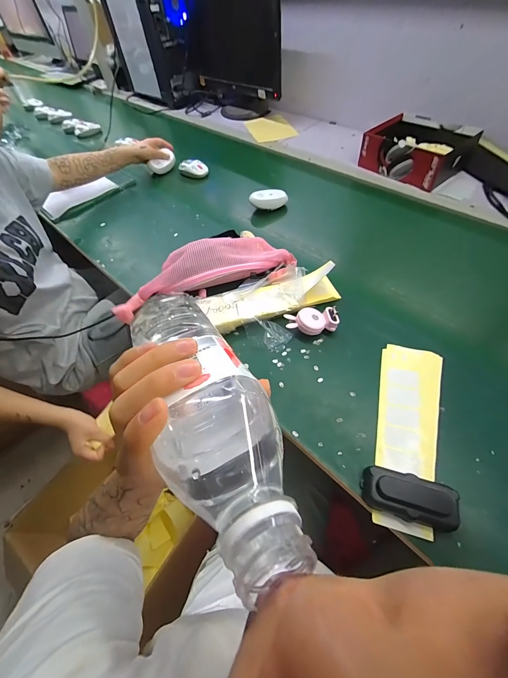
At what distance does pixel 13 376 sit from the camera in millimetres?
643

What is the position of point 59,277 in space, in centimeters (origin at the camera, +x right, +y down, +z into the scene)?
(-46.6, -14.6, 67.9)

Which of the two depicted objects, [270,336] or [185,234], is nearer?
[270,336]

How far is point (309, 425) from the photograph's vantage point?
1.408 feet

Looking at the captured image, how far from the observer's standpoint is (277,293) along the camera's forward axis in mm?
541

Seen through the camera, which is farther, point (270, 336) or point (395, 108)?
point (395, 108)

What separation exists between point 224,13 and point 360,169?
72.1 centimetres

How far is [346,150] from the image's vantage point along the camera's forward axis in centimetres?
93.6

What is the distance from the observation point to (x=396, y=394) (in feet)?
1.415

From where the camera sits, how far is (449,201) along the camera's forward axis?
754mm

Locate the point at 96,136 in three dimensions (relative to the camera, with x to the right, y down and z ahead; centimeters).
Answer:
(-67.5, -87.0, 121.9)

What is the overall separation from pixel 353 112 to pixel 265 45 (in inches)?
14.62

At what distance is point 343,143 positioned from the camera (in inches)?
37.64

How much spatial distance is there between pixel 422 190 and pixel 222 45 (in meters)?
0.909

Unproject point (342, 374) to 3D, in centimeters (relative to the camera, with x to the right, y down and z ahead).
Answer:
(14.8, 6.0, 47.5)

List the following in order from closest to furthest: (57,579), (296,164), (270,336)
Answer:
(57,579) → (270,336) → (296,164)

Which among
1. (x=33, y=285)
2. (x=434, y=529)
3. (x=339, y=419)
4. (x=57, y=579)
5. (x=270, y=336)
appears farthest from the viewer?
(x=33, y=285)

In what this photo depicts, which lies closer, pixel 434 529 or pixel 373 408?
pixel 434 529

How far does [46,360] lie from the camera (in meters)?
0.654

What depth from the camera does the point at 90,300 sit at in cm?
75.0

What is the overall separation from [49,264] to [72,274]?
0.065 metres

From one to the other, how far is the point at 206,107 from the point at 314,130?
0.500 meters

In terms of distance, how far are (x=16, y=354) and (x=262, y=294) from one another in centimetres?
55.3
